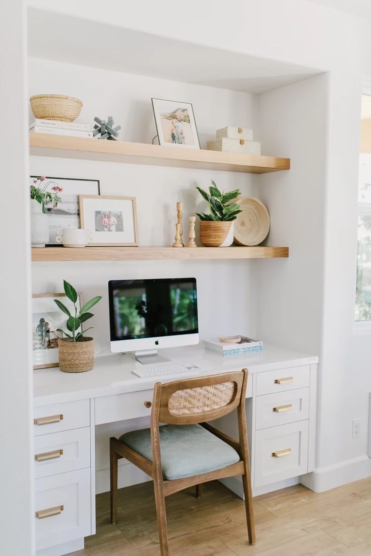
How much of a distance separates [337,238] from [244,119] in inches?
37.0

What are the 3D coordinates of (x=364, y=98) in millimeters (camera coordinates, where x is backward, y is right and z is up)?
(-2922, 1022, 1022)

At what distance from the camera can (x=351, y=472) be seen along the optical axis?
2.94 meters

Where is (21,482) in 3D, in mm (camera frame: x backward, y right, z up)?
(-1800, -575, -720)

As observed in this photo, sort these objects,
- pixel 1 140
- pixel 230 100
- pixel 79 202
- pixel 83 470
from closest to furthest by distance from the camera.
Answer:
pixel 1 140 < pixel 83 470 < pixel 79 202 < pixel 230 100

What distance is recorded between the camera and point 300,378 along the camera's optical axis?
107 inches

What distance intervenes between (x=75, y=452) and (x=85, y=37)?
1.78m

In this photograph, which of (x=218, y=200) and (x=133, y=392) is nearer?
(x=133, y=392)

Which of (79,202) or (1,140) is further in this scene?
(79,202)

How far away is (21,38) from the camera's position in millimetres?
1728

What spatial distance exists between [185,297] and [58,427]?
974mm

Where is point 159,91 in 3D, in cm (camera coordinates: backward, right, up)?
(-280, -14, 102)

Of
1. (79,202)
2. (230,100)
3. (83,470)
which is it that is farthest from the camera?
(230,100)

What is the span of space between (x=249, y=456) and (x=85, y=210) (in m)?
1.49

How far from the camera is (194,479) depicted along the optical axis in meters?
2.12

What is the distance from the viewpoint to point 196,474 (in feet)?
6.93

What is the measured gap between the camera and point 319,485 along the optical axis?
2814mm

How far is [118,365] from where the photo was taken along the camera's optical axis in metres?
2.52

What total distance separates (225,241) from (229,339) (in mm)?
543

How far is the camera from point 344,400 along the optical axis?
9.52 ft

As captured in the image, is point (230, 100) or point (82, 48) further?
point (230, 100)

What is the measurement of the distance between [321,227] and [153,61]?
1.22 m

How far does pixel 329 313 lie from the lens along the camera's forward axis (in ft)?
9.16
